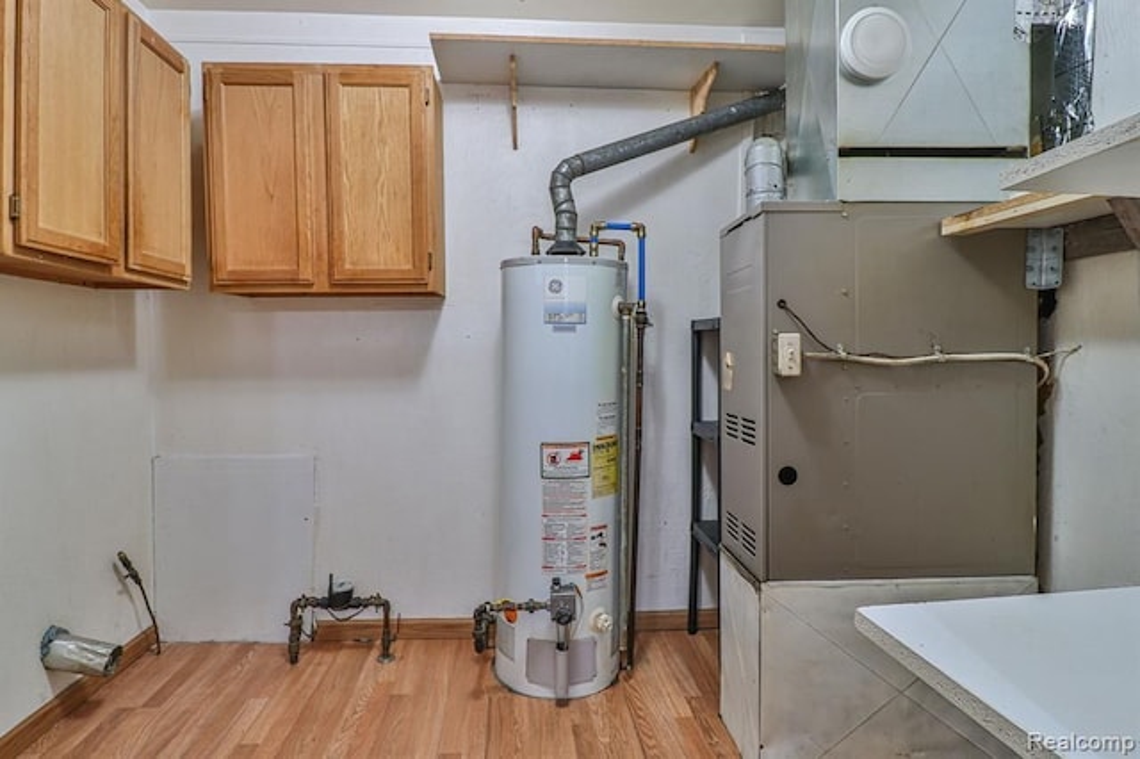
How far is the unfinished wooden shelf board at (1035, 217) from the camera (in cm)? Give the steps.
Opposite edges: (942, 220), (1108, 203)
True size ≈ 38.1 cm
Size in the image = √((1108 − 942)² + (220 − 203)²) = 167 px
Focal length ≈ 640 px
Depth = focal length × true size ÷ size in the image = 640 × 38.1 ÷ 167 = 146.0 cm
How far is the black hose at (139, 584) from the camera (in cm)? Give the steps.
Opposite edges: (120, 551), (161, 652)
True size ≈ 40.8 cm
Size in the image = √((161 − 120)² + (652 − 551)²) = 109 px
Depth = focal length × true size ÷ size in the image = 640 × 40.8 ÷ 109 = 239.6 cm
